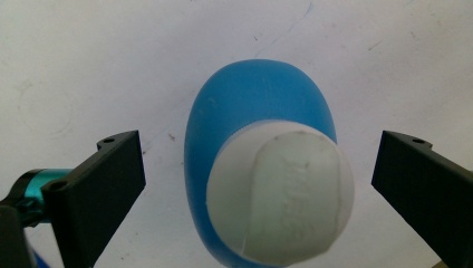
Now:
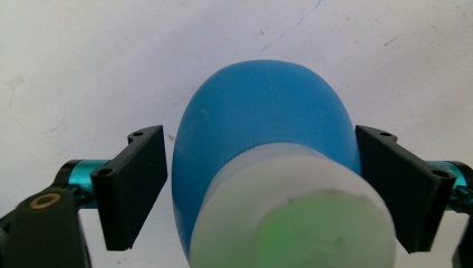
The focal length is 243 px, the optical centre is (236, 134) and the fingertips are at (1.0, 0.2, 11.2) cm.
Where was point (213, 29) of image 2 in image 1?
[211, 35]
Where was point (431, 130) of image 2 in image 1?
[414, 127]
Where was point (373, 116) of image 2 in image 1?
[360, 115]
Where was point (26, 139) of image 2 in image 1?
[33, 140]
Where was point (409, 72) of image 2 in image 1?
[392, 73]
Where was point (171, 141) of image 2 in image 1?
[171, 140]
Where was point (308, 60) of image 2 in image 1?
[299, 64]
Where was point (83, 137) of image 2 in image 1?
[87, 138]
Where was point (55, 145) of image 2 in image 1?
[61, 146]
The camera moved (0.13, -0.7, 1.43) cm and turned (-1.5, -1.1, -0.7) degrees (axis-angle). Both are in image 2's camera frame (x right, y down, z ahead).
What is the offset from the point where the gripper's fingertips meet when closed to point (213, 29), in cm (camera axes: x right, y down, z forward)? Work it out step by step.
In image 1: (211, 35)
Lens distortion: small
Corrected for the turn = (211, 35) rotated by (1.5, 1.1, 0.7) degrees = (217, 27)
Parallax in x = 217 − 213 = 4 px, too small to triangulate
Depth ≈ 20.5 cm
Right of the camera = (x − centre x) × depth / focal length = (213 − 236) × 20.5 / 243 = -1.9 cm
Down from the camera = (y − centre y) × depth / focal length = (29 − 134) × 20.5 / 243 = -8.9 cm
Offset = (right, down, depth) − fingertips = (-1.9, -8.9, 20.5) − (1.0, 0.2, 11.2) = (-2.9, -9.1, 9.3) cm
Between the fingers? no
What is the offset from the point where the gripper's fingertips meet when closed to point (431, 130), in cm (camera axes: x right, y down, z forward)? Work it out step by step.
In image 1: (414, 127)
Lens distortion: small
Corrected for the turn = (414, 127) rotated by (1.5, 1.1, 0.7) degrees = (422, 123)
Parallax in x = 422 − 431 = -9 px, too small to triangulate
Depth ≈ 22.4 cm
Right of the camera = (x − centre x) × depth / focal length = (431 − 236) × 22.4 / 243 = 18.0 cm
Down from the camera = (y − centre y) × depth / focal length = (130 − 134) × 22.4 / 243 = -0.4 cm
Offset = (right, down, depth) − fingertips = (18.0, -0.4, 22.4) − (1.0, 0.2, 11.2) = (17.0, -0.6, 11.2) cm
Between the fingers? no
